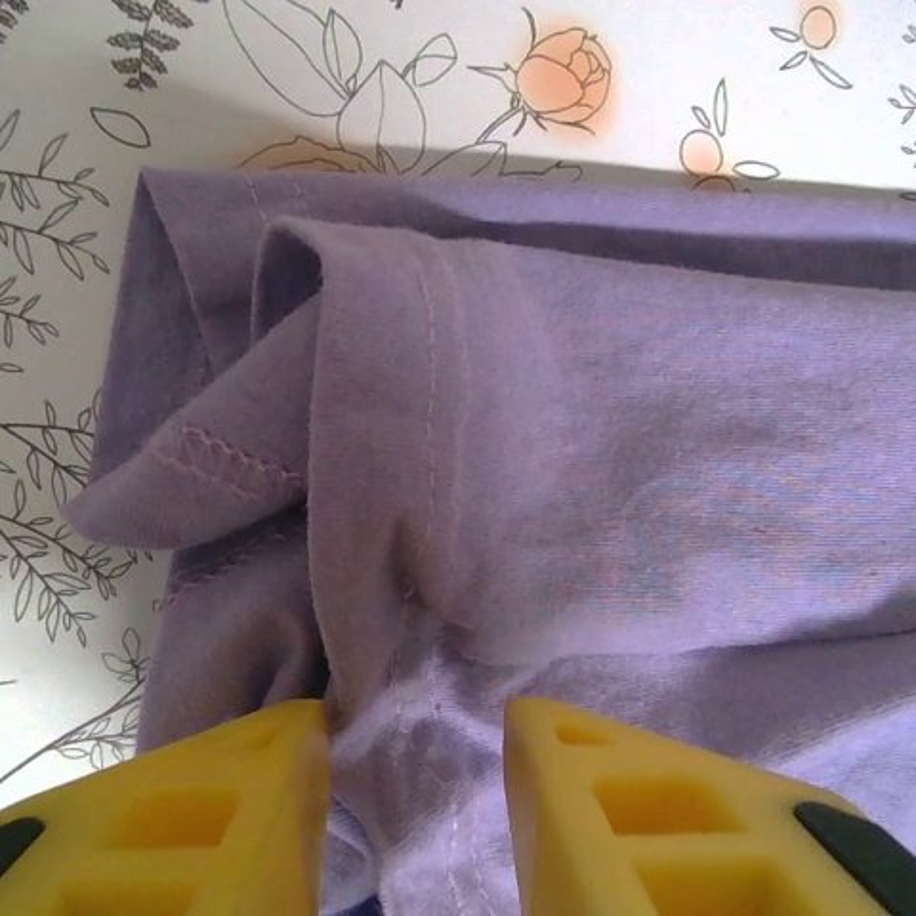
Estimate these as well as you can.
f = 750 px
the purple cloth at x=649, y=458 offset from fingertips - right 4 cm, then up 2 cm, then forward 4 cm
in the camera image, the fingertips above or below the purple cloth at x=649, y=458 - below
